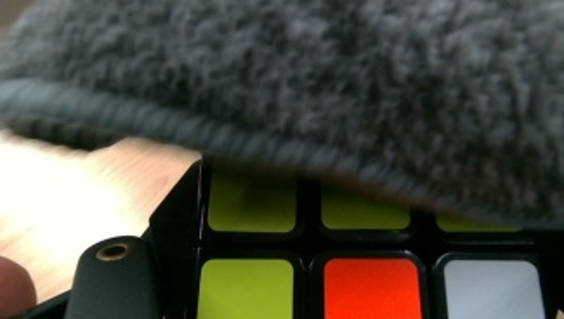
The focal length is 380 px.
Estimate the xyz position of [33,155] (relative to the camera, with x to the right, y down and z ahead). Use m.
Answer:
(-0.235, -0.004, 0.372)

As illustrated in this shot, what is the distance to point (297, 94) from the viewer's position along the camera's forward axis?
72 mm

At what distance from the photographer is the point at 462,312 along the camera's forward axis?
64 mm

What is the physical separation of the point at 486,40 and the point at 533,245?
39 millimetres

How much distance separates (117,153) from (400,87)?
33.1 cm

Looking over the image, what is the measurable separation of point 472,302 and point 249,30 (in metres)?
0.06

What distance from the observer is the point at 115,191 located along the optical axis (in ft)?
1.00

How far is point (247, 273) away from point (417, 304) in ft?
0.10

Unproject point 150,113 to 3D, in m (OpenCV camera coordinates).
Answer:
(-0.025, -0.009, 0.075)

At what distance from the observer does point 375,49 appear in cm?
6.9

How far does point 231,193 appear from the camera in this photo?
0.08 metres

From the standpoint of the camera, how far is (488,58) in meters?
0.07

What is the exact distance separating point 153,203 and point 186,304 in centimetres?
22.0

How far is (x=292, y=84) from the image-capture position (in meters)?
0.07

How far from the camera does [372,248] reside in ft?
0.23

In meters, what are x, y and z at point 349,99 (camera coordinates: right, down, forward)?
(0.013, -0.011, 0.072)

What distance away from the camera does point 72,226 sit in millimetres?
278
